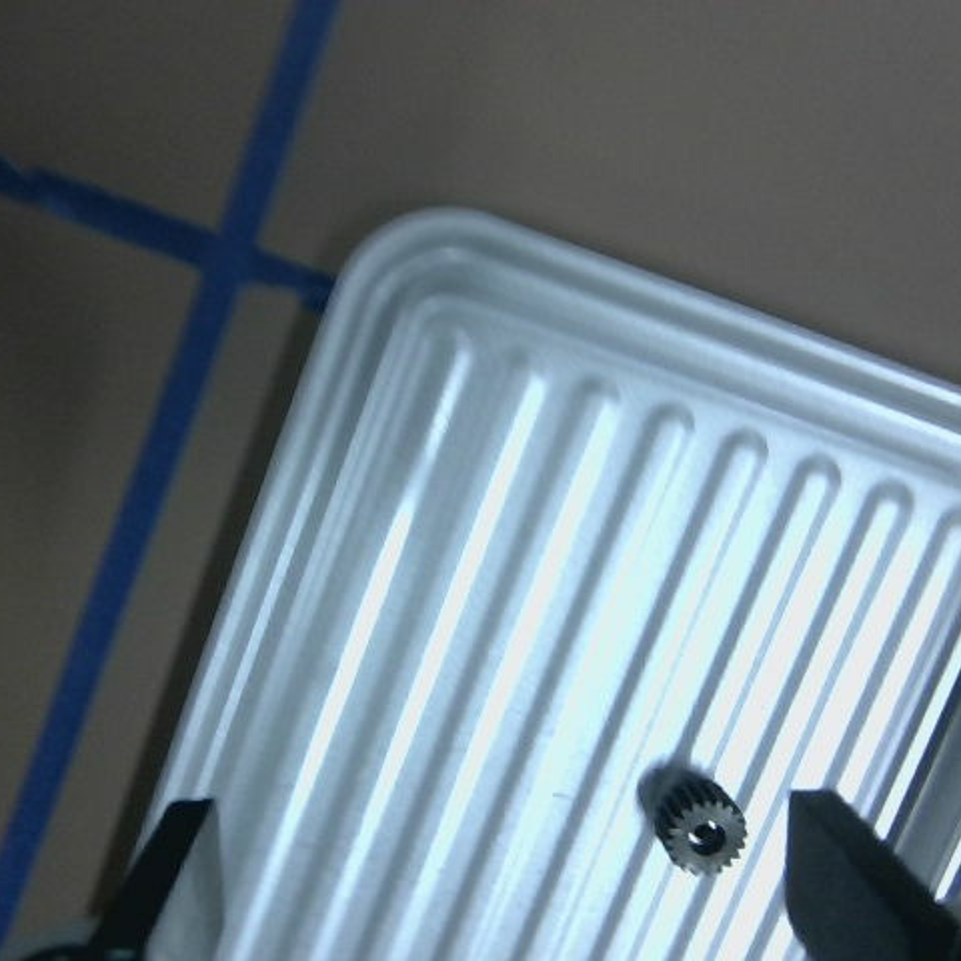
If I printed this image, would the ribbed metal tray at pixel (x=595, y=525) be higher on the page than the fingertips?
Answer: yes
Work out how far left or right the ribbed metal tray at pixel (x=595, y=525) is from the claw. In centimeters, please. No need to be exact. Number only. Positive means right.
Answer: +3
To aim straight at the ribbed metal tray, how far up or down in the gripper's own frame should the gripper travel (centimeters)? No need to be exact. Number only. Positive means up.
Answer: +4
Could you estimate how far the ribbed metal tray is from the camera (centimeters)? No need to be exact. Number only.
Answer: 24
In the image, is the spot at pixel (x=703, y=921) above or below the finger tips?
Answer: below
